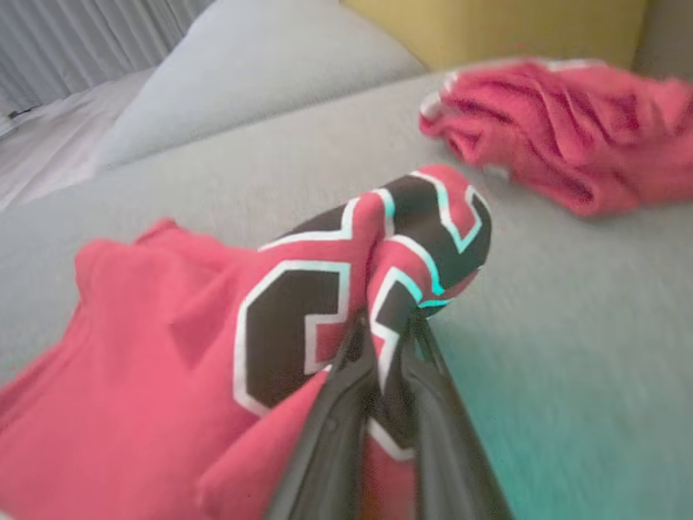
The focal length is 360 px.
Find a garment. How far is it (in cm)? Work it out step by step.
Pixel: (613, 139)
Opposite edges: (605, 213), (608, 66)
Size in pixels = √((608 - 605)² + (213 - 66)²) = 147 px
Physical size ≈ 7.1 cm
Distance = focal length · physical size / size in pixels = 360 · 7.1 / 147 = 17.4 cm
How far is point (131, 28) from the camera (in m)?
2.605
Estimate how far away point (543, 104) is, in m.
0.182
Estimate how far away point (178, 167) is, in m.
0.304
